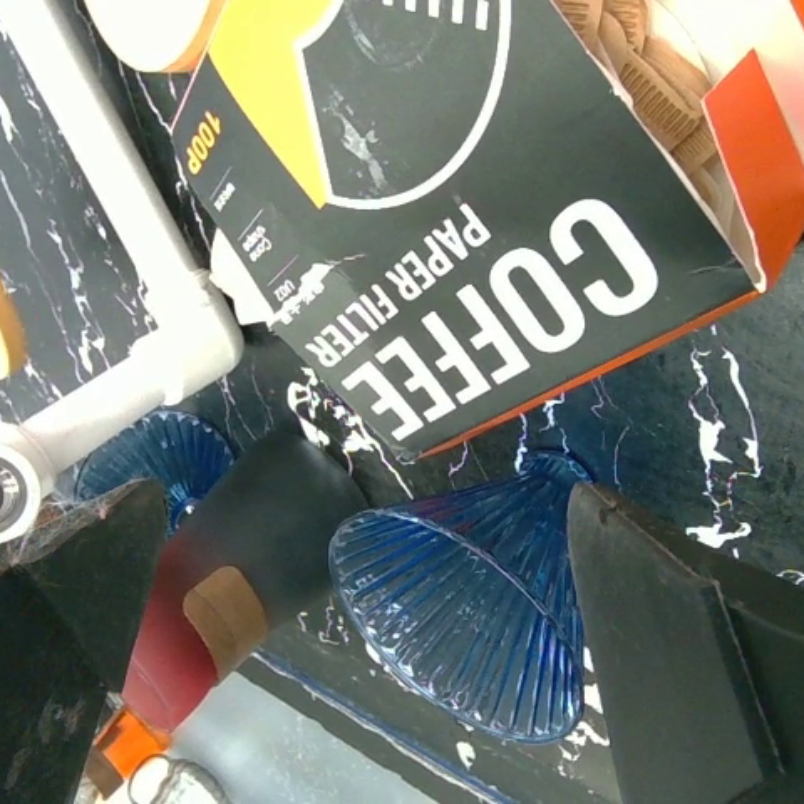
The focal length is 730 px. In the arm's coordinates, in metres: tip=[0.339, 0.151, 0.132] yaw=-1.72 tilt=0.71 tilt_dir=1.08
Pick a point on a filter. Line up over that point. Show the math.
Filter: at (453, 582)
Going straight down, the gripper lands at: (522, 359)
Offset right in the image ~ -0.015 m
Offset up in the image ~ -0.099 m
Image right, in the arm's axes = (cos(yaw), sin(yaw)) = (cos(-1.72), sin(-1.72)) = (-0.149, -0.989)
Image up, in the arm's axes = (-sin(yaw), cos(yaw)) = (0.989, -0.149)
Move = offset right * image right + offset up * image up = -0.015 * (-0.149, -0.989) + (-0.099) * (0.989, -0.149) = (-0.096, 0.030) m
Target = tip + move = (0.339, 0.151) + (-0.096, 0.030) = (0.243, 0.181) m
Distance to move = sqrt((-0.096)**2 + 0.030**2) = 0.101 m
Lined up before moving (within 0.02 m)? 0.101 >= 0.02, so no
